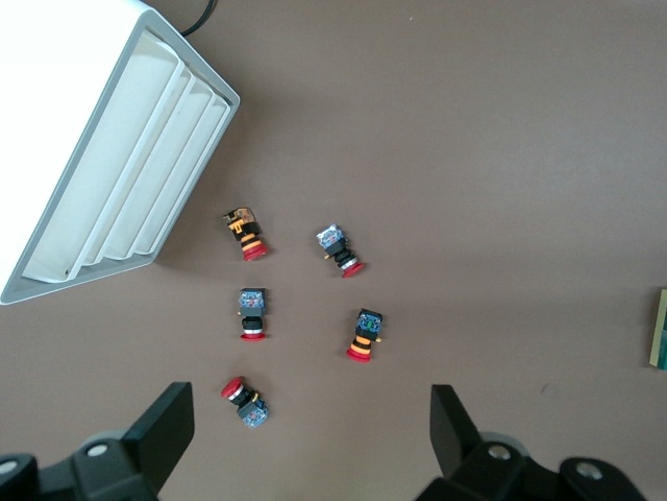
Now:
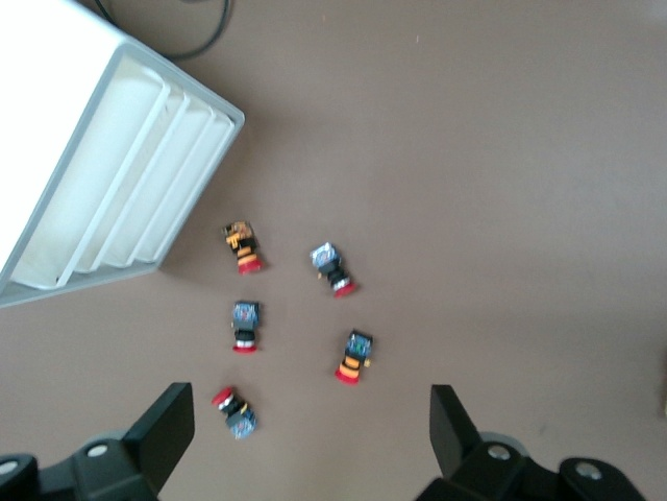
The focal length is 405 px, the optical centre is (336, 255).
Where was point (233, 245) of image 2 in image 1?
[238, 232]
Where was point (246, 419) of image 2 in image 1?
[258, 408]
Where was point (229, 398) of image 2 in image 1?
[240, 388]
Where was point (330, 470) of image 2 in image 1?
[345, 449]
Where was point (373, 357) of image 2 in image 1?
[383, 335]
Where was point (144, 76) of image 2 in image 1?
[160, 51]
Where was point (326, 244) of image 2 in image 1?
[332, 225]
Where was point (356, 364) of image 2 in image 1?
[367, 343]
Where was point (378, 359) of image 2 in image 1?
[388, 336]
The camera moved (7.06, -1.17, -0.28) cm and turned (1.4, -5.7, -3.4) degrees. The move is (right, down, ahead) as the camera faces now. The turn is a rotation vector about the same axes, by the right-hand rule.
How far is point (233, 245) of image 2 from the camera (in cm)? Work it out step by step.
Match in image 1: (238, 232)
Lens distortion: small
With the camera's turn undone = (238, 232) rotated by (-1.4, 5.7, 3.4) degrees = (281, 238)
Parallax in x = 281 − 233 = 48 px
Pixels from centre = 281 − 336 = -55 px
Depth = (focal length × move right − pixels from centre × move ahead) ÷ parallax = (405 × 7.06 − (-55) × (-0.28)) ÷ 48 = (2859.3 − 15.4) ÷ 48 = 2843.9 ÷ 48 = 59.2 cm
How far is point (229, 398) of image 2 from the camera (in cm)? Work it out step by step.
Match in image 1: (240, 388)
Lens distortion: small
With the camera's turn undone = (240, 388) rotated by (-1.4, 5.7, 3.4) degrees = (273, 392)
Parallax in x = 273 − 229 = 44 px
Pixels from centre = 273 − 336 = -63 px
Depth = (focal length × move right − pixels from centre × move ahead) ÷ parallax = (405 × 7.06 − (-63) × (-0.28)) ÷ 44 = (2859.3 − 17.64) ÷ 44 = 2841.66 ÷ 44 = 64.6 cm
